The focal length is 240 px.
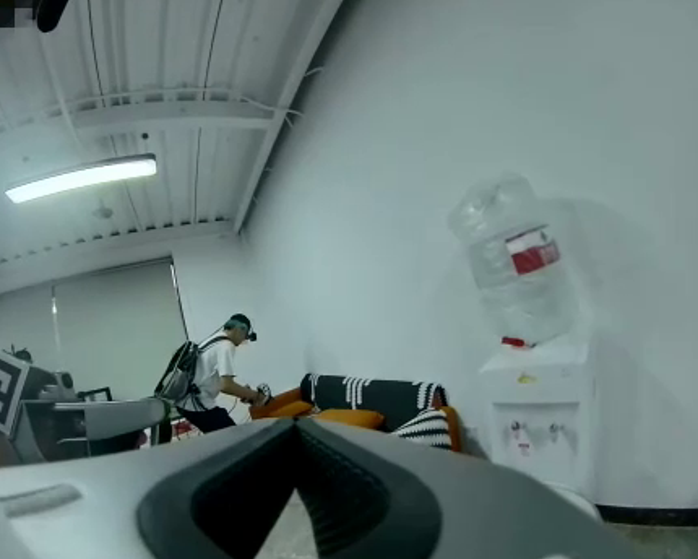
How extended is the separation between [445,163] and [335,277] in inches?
40.46

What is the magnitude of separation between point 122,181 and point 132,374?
2.240m

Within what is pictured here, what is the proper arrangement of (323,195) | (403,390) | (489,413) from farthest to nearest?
(323,195), (403,390), (489,413)

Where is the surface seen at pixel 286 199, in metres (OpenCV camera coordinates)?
(-0.550, -0.743, 2.135)

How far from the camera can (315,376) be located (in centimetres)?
214.9

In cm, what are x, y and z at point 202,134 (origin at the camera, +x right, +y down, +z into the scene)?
(-118.8, -128.1, 168.8)

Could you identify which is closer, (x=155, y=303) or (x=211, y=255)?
(x=155, y=303)

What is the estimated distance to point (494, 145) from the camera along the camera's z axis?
81.5cm

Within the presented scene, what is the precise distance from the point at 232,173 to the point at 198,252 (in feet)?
4.058

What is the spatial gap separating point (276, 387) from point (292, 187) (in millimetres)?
2382

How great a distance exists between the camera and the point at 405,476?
0.057 meters

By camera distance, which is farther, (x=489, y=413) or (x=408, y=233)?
(x=408, y=233)

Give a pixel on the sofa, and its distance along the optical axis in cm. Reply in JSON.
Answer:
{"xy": [369, 405], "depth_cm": 147.0}

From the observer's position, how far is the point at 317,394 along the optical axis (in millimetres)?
2035

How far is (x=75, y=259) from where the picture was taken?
74.64 inches

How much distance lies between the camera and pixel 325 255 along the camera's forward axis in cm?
179.7

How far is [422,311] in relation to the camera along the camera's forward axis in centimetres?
121.0

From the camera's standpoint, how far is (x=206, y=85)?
4.276 feet
